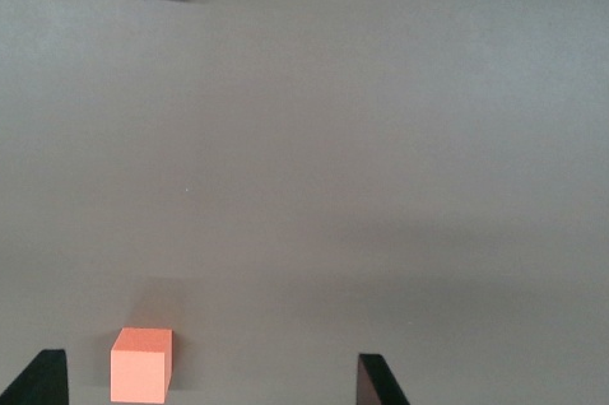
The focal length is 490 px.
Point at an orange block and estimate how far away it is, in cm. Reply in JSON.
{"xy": [142, 352], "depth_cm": 55.0}
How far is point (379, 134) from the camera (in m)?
0.567
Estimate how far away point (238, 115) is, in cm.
55.8
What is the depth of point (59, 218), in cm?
57.3
